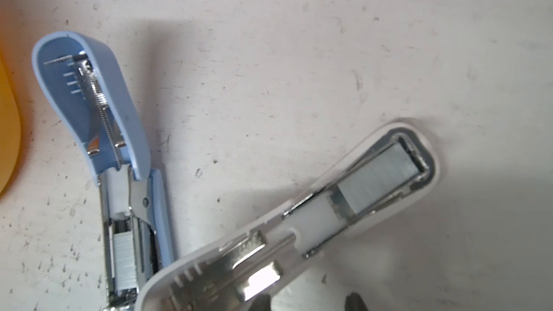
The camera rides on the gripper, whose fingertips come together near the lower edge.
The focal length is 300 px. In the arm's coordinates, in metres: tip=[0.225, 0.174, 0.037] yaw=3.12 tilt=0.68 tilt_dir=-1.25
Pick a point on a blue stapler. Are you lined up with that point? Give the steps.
Blue stapler: at (123, 175)
Going straight down, the gripper lands at: (321, 284)
Error right in the image ≈ -0.081 m
Error up in the image ≈ 0.040 m
Image right, in the arm's axes = (cos(yaw), sin(yaw)) = (cos(3.12), sin(3.12)) = (-1.000, 0.022)
Image up, in the arm's axes = (-sin(yaw), cos(yaw)) = (-0.022, -1.000)
Move = error right × image right + error up × image up = -0.081 × (-1.000, 0.022) + 0.040 × (-0.022, -1.000) = (0.080, -0.042) m
Goal = tip + move = (0.225, 0.174) + (0.080, -0.042) = (0.305, 0.132) m
Distance to move = √(0.080² + (-0.042)²) = 0.090 m
Lined up (within 0.02 m)? 0.090 ≥ 0.02, so no
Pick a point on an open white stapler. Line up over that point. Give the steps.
Open white stapler: at (289, 240)
Going straight down, the gripper lands at: (321, 284)
Error right in the image ≈ -0.008 m
Error up in the image ≈ 0.017 m
Image right, in the arm's axes = (cos(yaw), sin(yaw)) = (cos(3.12), sin(3.12)) = (-1.000, 0.022)
Image up, in the arm's axes = (-sin(yaw), cos(yaw)) = (-0.022, -1.000)
Move = error right × image right + error up × image up = -0.008 × (-1.000, 0.022) + 0.017 × (-0.022, -1.000) = (0.008, -0.017) m
Goal = tip + move = (0.225, 0.174) + (0.008, -0.017) = (0.233, 0.157) m
Distance to move = √(0.008² + (-0.017)²) = 0.019 m
Lined up already (within 0.02 m)? 0.019 < 0.02, so yes
